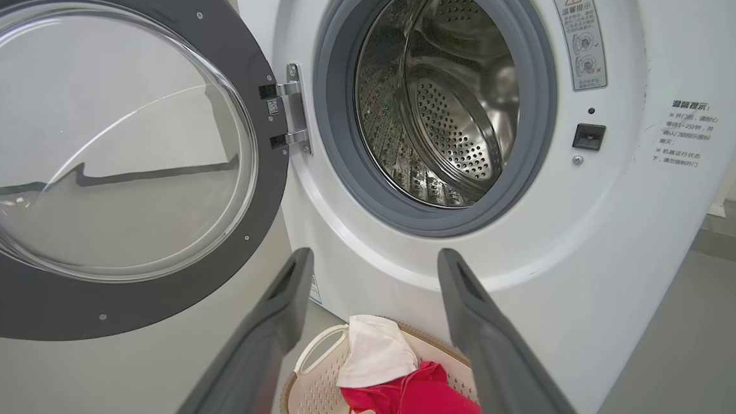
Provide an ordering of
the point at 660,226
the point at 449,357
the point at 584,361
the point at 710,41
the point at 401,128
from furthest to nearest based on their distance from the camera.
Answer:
1. the point at 401,128
2. the point at 449,357
3. the point at 584,361
4. the point at 660,226
5. the point at 710,41

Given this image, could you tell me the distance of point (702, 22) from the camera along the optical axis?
0.689 ft

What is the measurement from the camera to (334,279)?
2.139 feet

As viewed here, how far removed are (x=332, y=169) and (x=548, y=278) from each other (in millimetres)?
364

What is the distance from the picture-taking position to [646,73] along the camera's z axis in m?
0.241

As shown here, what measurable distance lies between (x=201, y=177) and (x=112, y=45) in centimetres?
17.9

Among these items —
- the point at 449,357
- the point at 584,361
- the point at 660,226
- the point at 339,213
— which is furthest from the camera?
the point at 339,213

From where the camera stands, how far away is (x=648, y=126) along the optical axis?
24.8 centimetres

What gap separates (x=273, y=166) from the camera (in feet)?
1.752

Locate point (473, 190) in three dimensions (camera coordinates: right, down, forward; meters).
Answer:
(0.260, -0.040, 0.785)

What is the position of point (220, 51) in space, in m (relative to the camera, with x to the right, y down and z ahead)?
(-0.202, -0.212, 0.440)

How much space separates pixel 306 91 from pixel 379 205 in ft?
0.718

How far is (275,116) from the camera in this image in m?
0.515

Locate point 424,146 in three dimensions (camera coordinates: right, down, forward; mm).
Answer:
(150, -160, 853)

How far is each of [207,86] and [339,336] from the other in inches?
17.20

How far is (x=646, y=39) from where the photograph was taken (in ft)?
0.765

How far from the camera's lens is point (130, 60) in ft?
1.232

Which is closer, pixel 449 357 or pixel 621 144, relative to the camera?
pixel 621 144

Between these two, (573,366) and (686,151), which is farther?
(573,366)

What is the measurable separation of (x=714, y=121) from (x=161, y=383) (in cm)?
88.4

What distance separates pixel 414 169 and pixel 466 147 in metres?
0.135

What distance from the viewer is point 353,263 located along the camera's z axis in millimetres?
580

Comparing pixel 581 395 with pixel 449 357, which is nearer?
pixel 581 395
